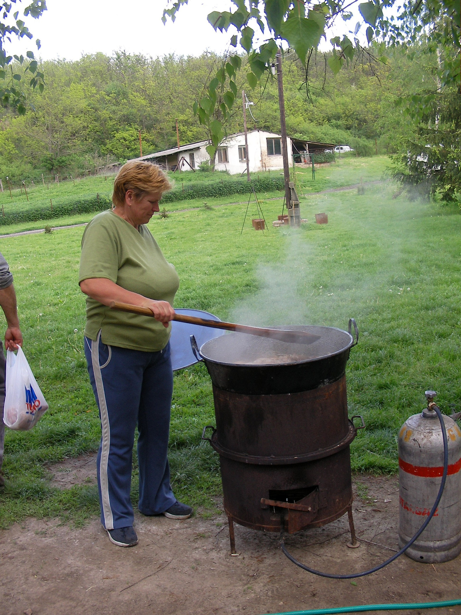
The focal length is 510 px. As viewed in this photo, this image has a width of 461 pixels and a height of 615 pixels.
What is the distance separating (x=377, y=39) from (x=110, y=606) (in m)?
5.78

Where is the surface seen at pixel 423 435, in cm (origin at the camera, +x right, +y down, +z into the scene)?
(88, 58, 232)

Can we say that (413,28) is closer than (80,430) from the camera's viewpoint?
No

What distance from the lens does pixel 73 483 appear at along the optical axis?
339cm

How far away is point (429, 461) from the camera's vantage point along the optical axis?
2.32m

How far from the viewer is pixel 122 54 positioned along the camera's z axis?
202ft

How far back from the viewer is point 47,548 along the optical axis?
271cm

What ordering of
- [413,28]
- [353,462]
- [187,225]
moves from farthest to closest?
[187,225] > [413,28] > [353,462]

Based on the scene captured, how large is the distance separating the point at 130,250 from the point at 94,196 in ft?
88.3

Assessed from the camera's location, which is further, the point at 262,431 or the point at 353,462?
the point at 353,462

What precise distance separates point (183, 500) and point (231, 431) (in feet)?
3.01

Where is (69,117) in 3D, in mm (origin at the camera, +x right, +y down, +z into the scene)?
(-16289, -19202, 51688)

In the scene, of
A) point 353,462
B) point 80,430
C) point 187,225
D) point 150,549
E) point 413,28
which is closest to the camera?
point 150,549

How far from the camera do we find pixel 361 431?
3670 millimetres

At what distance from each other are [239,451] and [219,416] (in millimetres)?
211

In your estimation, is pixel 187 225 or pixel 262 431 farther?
pixel 187 225

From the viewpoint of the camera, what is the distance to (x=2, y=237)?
1988 cm

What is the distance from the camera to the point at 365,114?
29750 millimetres

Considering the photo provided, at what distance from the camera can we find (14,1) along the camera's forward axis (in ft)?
16.1

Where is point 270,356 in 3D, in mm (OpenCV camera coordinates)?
(236, 285, 3002)

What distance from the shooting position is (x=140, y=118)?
53.2m

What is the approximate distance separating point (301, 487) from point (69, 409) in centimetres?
267

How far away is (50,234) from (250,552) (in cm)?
1791
